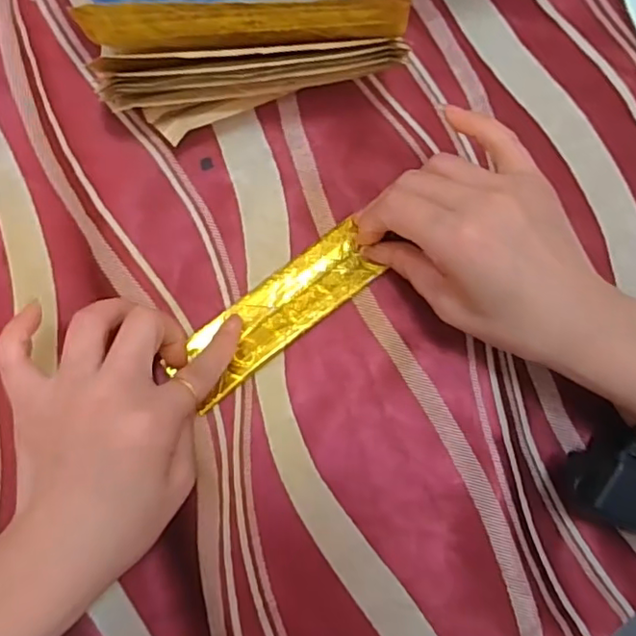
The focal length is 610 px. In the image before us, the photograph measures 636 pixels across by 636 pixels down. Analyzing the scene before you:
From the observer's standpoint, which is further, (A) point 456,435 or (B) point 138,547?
(A) point 456,435

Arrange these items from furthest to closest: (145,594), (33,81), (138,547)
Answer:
1. (33,81)
2. (145,594)
3. (138,547)

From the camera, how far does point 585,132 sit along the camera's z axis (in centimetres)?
35.2

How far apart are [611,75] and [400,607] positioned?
0.32 meters

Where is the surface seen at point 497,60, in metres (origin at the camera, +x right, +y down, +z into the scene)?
(0.107, -0.153, 0.358)

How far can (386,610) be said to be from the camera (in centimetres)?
30.3

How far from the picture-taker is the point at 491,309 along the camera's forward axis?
271 mm

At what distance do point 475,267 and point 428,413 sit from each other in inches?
3.68

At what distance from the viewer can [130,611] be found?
30.5 cm

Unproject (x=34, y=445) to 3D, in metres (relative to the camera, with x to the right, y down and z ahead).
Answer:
(-0.122, 0.055, 0.261)

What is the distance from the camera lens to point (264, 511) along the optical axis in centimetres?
30.3

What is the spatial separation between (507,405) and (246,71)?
8.47 inches

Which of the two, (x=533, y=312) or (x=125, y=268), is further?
(x=125, y=268)

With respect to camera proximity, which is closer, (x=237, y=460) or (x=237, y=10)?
(x=237, y=10)

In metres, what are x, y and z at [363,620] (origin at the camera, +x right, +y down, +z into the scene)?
(0.022, 0.150, 0.302)

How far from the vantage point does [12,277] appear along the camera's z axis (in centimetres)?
32.0

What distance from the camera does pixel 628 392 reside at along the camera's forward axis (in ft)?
0.90

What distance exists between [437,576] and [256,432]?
0.12m

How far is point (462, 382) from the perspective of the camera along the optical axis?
12.77 inches

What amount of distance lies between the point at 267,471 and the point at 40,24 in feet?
0.90

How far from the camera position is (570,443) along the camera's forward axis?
0.33 meters

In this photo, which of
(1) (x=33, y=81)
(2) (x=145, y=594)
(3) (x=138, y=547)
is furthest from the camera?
(1) (x=33, y=81)

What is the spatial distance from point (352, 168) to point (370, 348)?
0.334 feet
